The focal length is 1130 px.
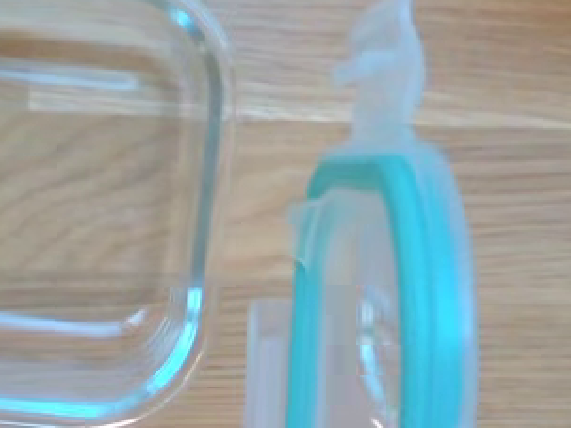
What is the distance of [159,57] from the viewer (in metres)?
0.360

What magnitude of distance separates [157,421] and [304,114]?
11.0 cm

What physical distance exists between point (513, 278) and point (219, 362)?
9.8 centimetres

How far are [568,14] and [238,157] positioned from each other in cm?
11.5

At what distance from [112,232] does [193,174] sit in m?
0.032

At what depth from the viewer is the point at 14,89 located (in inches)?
14.04

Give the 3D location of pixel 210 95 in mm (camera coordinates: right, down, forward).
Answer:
(-24, -38, 362)

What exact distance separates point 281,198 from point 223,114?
33 millimetres

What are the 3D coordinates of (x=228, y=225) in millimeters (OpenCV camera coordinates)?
(-18, 4, 365)

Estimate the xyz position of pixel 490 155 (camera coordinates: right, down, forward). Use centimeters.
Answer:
(6.6, -1.9, 37.1)

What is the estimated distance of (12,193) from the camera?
0.359 meters

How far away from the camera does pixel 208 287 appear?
36.6 centimetres

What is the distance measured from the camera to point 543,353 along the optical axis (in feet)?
1.233

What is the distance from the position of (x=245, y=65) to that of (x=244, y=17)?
0.050 feet

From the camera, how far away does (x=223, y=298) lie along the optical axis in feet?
1.203

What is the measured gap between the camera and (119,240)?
0.363 meters

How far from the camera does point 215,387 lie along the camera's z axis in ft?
1.208

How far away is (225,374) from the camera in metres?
0.368
